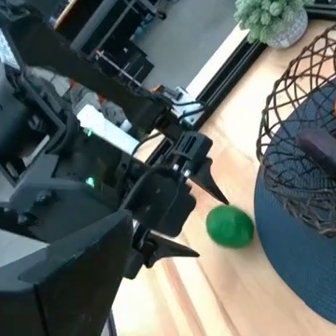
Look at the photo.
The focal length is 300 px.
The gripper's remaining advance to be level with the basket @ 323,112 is 361 mm.
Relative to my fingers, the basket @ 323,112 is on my right.
